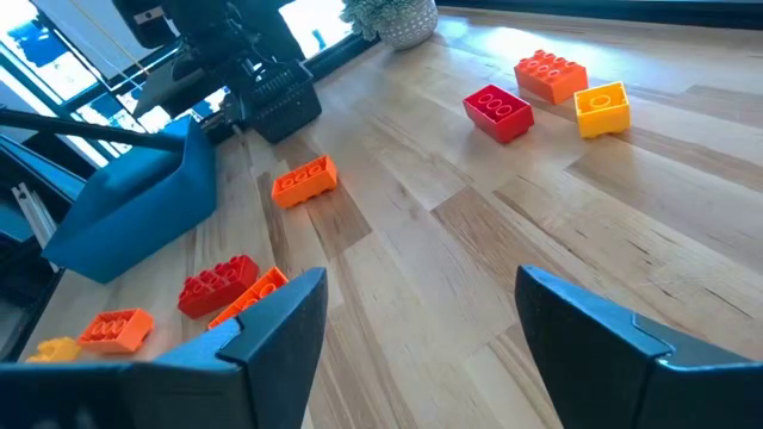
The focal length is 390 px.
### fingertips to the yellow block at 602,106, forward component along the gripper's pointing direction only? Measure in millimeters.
184 millimeters

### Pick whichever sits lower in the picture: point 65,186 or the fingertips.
the fingertips

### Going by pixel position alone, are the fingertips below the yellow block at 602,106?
yes

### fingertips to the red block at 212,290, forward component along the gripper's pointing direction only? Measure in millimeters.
176 millimeters

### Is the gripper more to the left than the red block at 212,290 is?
no

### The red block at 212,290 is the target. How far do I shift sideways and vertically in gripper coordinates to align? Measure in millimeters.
left: 155 millimeters / down: 112 millimeters

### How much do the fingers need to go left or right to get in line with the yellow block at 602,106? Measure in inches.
right: 5.5 inches

